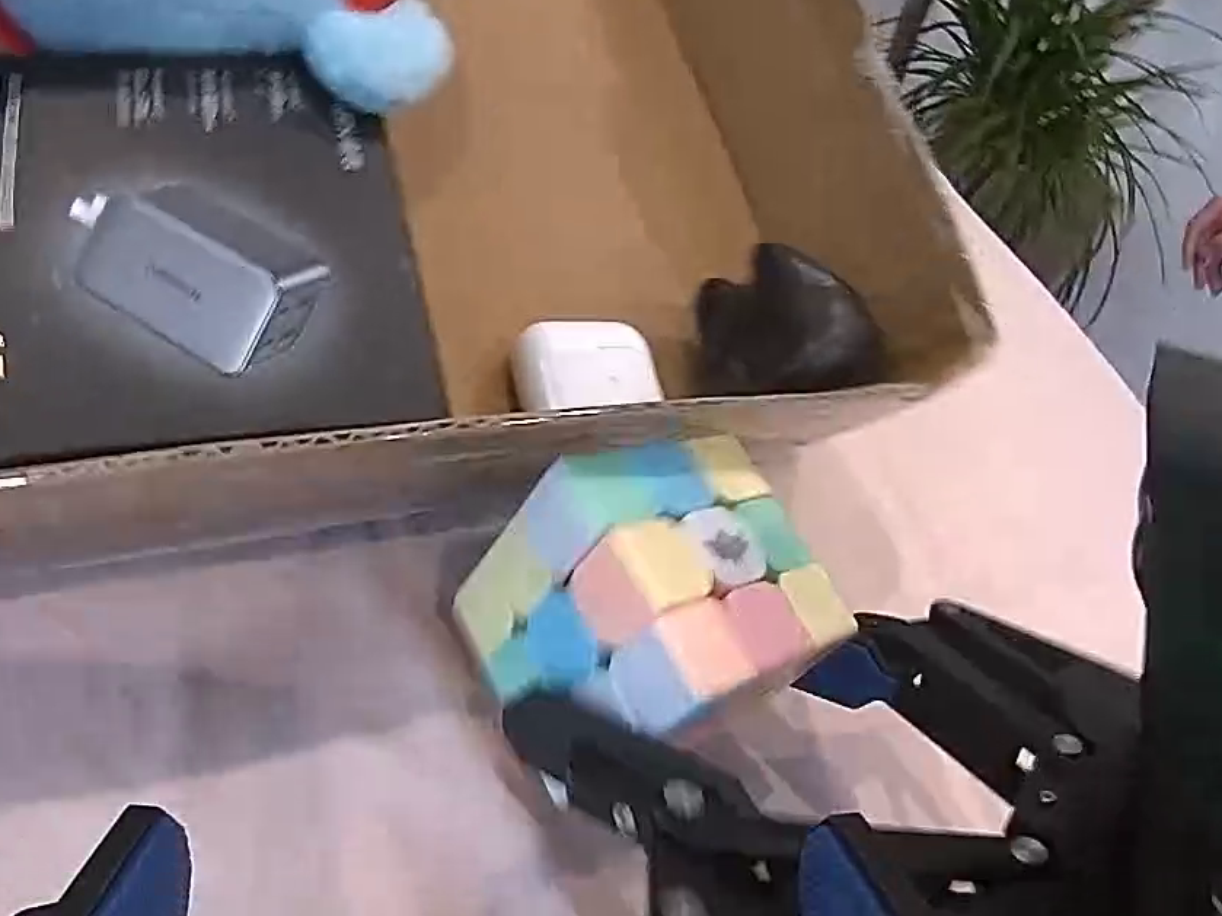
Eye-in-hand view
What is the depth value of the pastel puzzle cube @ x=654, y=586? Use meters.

0.174m or so.

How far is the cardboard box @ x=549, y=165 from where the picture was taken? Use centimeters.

The depth is 28.2cm.

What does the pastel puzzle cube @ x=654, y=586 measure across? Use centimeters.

Roughly 7.9cm.

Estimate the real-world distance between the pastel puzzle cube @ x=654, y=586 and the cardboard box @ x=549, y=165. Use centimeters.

Looks like 17.7cm.

